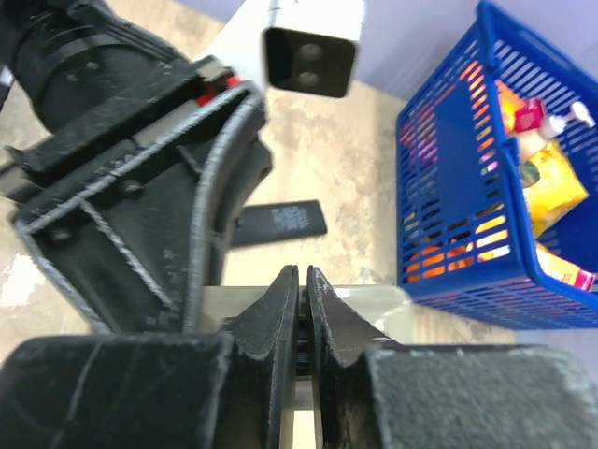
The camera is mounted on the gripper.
forward reach from fingertips to the blue basket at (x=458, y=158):
26.7 centimeters.
sideways offset of the blue basket from fingertips:
18.4 centimeters right.
